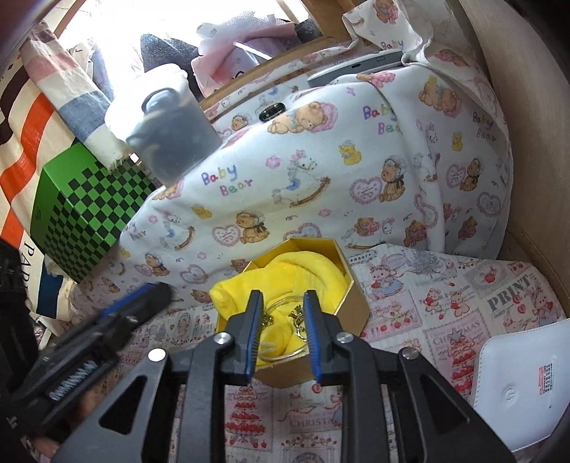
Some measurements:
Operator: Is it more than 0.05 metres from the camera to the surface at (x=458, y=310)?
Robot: Yep
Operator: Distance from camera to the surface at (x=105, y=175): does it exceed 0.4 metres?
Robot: Nope
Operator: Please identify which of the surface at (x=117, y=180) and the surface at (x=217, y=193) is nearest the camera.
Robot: The surface at (x=217, y=193)
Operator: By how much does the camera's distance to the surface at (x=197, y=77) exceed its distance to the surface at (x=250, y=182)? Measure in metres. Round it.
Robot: 0.09 metres
